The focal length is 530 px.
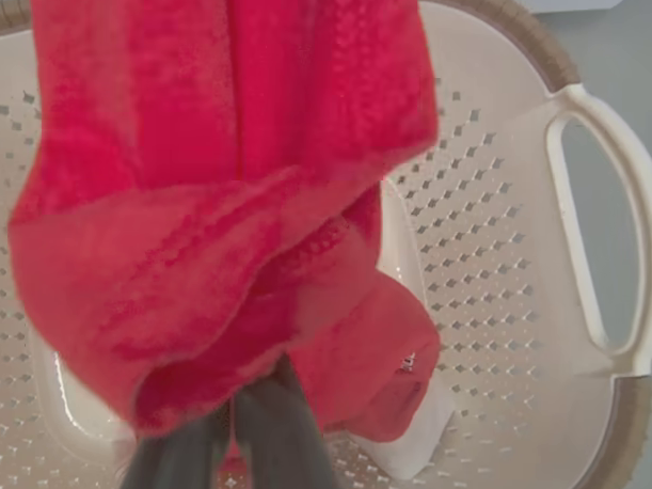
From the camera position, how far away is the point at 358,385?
22.3 centimetres

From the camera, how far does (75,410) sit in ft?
0.997

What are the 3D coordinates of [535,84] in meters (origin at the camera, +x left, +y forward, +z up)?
(-0.088, 0.243, 0.067)

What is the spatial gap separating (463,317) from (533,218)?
0.073m

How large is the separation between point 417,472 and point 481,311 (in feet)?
0.295

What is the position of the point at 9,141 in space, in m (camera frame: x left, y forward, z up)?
(0.163, 0.254, 0.054)

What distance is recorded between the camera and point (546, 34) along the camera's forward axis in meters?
0.237

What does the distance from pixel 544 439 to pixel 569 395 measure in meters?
0.021

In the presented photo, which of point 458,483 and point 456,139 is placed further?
point 456,139

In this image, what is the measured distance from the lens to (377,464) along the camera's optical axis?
267mm

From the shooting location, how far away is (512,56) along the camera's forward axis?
9.66 inches

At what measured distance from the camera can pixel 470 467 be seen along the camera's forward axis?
252 mm

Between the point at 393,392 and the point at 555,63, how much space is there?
0.157m

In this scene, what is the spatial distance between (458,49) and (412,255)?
0.136m

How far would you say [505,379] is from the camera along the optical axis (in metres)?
0.272

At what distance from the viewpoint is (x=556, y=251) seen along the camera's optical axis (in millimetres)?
247

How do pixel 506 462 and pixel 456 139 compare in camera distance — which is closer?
pixel 506 462

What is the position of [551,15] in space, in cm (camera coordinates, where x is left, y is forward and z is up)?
(-16.8, 43.4, 17.2)

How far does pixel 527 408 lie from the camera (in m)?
0.251

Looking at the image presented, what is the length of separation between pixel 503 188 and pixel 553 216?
34mm
